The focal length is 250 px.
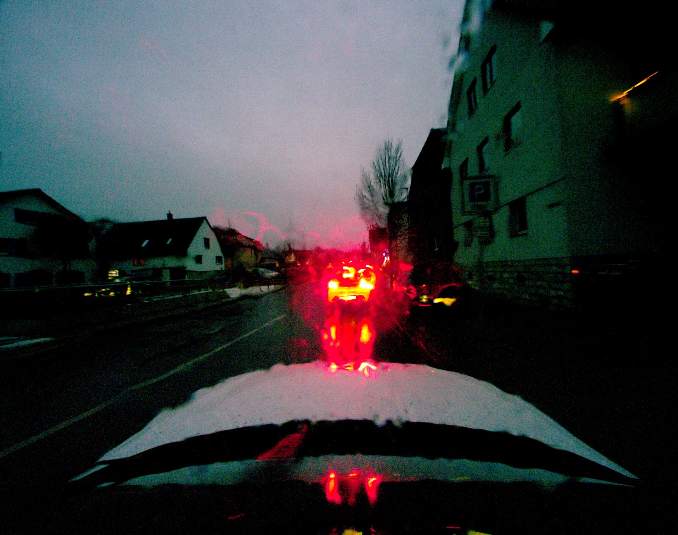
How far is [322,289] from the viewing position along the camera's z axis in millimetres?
9565

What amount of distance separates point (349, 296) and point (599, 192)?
7420mm

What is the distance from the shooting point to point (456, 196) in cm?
622

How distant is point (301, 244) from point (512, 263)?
29.9 meters

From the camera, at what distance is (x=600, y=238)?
20.1 ft

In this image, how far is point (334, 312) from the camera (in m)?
9.37

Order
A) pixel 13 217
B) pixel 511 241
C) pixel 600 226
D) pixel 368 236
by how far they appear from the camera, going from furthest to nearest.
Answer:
pixel 13 217 > pixel 368 236 > pixel 511 241 > pixel 600 226

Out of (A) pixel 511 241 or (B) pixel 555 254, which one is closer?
(B) pixel 555 254

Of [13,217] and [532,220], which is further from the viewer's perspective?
[13,217]

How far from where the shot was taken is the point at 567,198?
6.23 metres

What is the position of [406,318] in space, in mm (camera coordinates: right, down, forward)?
(1855, 1521, 7490)

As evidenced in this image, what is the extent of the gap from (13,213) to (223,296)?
18.2 meters

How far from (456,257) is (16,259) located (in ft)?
94.8

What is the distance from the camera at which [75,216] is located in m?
20.6

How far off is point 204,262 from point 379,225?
3104 centimetres

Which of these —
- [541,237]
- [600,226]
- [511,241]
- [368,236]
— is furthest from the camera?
[368,236]

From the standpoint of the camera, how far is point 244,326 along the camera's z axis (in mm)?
7035

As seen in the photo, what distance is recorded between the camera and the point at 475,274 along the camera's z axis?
11.6m

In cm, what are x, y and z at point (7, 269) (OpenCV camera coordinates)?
(-2252, 23, 1700)

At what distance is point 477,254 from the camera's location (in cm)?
1126

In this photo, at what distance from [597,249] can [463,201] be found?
346 cm

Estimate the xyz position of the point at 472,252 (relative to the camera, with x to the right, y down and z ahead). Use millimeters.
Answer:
(5935, -600, 11688)

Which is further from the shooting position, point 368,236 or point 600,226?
point 368,236
